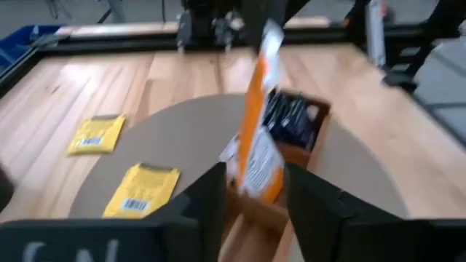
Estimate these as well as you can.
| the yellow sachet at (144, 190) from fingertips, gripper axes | 4.6 inches to the left, 4.0 inches down and 5.4 inches forward. |
